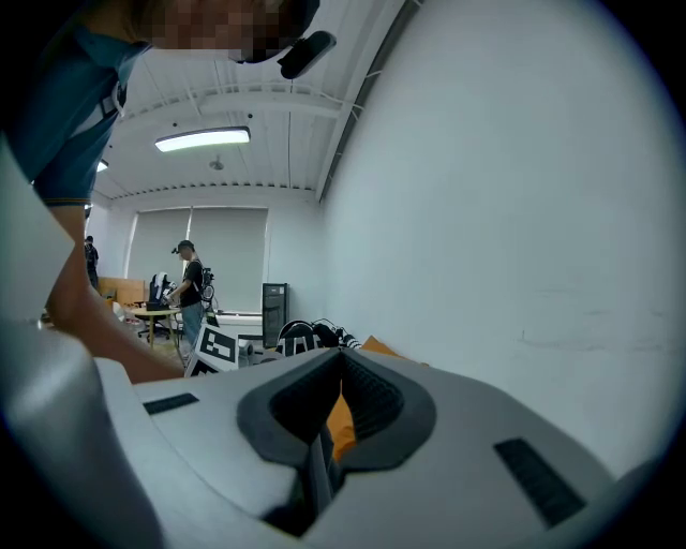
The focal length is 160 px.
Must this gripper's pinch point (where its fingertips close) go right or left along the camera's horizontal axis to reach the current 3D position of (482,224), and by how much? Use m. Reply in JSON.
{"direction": "right", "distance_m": 0.359}

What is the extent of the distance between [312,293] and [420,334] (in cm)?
236.4

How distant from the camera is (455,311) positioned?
1.344 feet

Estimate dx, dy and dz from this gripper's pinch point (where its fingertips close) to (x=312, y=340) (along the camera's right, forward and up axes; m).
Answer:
(-0.172, 0.742, -0.322)

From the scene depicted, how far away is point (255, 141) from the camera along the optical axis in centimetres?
150.4

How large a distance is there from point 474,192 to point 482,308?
30.7 cm

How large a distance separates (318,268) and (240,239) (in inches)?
59.88

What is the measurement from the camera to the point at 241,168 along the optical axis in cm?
197.5

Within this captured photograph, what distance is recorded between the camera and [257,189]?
2508 mm

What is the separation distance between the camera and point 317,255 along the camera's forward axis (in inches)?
110.08

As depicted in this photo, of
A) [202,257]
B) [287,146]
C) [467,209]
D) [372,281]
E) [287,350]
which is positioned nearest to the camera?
[467,209]

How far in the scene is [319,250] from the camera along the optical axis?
280.9cm

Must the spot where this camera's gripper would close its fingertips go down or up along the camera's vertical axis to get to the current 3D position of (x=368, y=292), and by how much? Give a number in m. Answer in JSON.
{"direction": "down", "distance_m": 0.069}

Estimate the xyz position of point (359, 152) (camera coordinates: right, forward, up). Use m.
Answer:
(0.126, 1.194, 1.024)

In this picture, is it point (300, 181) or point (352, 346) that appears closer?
point (352, 346)

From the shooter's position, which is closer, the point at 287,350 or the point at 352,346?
the point at 287,350

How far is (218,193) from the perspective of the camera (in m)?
2.328

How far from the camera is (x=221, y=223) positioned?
2.486 meters

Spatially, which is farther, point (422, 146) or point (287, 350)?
point (287, 350)

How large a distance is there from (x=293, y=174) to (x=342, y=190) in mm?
1179

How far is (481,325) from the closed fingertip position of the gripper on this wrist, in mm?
418

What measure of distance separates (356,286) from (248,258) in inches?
90.71

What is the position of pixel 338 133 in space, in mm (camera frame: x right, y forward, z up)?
(-67, 1342, 1411)

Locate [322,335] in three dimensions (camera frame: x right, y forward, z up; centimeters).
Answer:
(-13.8, 94.2, -37.9)

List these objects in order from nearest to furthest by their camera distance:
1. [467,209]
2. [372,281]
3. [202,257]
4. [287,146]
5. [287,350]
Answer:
[467,209], [287,350], [372,281], [287,146], [202,257]

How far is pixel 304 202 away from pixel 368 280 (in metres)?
2.390

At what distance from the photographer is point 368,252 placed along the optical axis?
1034 mm
